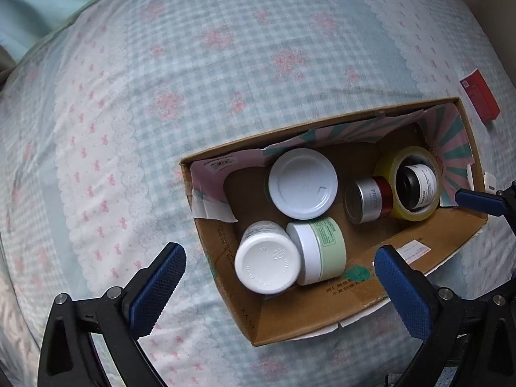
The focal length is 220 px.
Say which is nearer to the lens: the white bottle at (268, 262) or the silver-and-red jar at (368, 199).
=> white bottle
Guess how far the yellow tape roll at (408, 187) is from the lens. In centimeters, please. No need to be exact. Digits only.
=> 23
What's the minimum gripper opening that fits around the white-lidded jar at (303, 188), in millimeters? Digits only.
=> 67
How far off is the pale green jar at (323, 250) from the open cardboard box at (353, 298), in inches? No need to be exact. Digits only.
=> 2
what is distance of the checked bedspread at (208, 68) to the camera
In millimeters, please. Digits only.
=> 256
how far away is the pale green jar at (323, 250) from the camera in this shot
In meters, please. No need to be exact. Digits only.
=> 0.19
